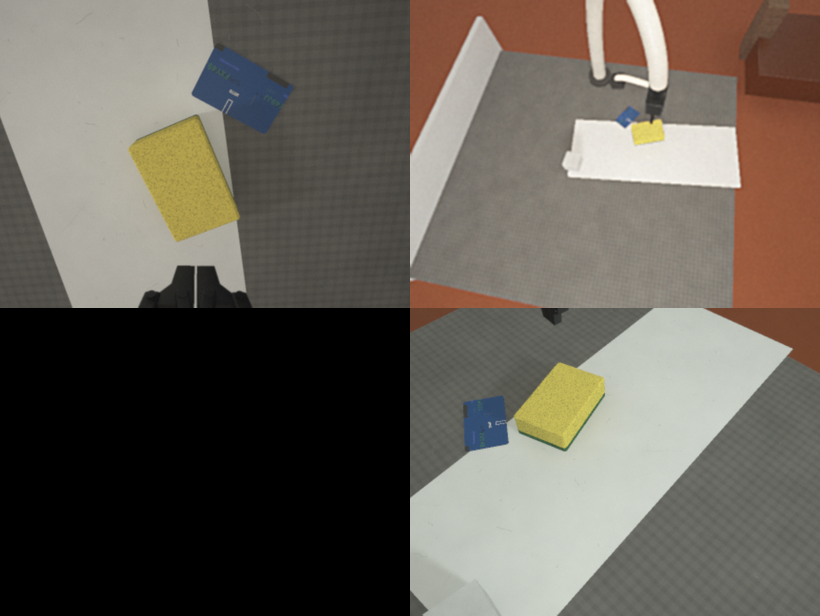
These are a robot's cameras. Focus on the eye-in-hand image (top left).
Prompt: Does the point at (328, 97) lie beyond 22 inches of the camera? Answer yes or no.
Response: no

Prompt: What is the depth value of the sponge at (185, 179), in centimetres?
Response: 24.1 centimetres

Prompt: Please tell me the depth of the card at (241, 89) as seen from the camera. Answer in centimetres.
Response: 25.2 centimetres

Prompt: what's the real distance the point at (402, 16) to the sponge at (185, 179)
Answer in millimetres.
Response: 247 millimetres

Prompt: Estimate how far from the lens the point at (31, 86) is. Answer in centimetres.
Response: 24.5 centimetres

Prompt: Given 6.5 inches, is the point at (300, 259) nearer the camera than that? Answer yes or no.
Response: no

